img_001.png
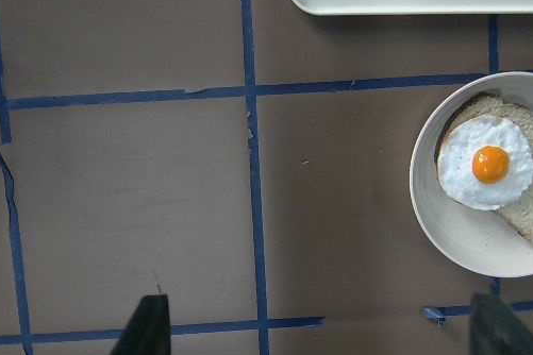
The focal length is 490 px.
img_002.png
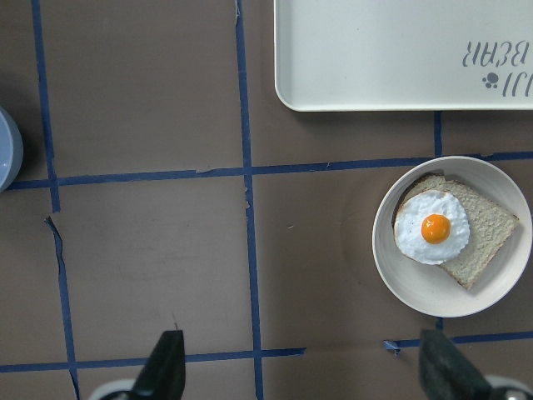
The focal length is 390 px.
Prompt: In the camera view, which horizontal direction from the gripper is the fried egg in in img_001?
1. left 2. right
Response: 2

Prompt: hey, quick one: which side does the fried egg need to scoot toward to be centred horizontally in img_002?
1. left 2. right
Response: 1

